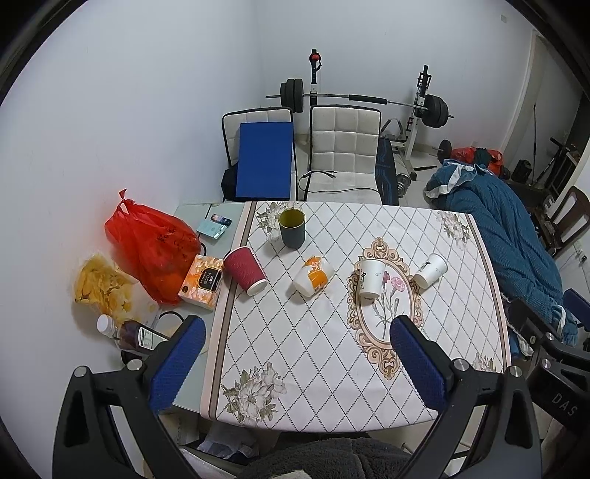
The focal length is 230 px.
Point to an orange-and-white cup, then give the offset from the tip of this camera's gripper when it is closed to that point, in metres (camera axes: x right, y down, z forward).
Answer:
(313, 276), offset (0.039, 0.027, 0.403)

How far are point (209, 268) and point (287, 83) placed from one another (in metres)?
1.673

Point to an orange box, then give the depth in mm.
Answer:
(201, 282), 554 mm

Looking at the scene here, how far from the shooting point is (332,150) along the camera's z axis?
4.004 feet

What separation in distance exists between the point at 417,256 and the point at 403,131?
77.74 inches

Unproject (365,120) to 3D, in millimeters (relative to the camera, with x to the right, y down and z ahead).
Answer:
(379, -710, 1055)

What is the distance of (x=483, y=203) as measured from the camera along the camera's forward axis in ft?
4.106

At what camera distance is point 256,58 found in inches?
53.42

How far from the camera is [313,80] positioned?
4.965 ft

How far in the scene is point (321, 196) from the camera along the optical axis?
1199 mm

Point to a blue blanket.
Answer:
(516,250)

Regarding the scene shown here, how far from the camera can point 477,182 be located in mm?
1288

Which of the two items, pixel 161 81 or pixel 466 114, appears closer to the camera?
pixel 161 81

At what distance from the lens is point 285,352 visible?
49.7cm

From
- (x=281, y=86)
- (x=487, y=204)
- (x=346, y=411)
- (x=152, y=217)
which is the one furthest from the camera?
(x=281, y=86)

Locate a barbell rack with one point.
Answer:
[368,99]

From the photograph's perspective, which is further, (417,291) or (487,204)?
(487,204)

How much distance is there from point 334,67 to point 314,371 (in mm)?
2211

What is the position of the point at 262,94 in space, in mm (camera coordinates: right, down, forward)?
(-310, -1420, 1704)

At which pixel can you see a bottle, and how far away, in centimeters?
(129, 333), 36.2 centimeters

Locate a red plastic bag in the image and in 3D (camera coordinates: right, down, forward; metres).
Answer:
[154, 250], at (-0.366, 0.002, 0.503)

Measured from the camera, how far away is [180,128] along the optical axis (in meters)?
0.719

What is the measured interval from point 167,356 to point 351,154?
135.3 cm
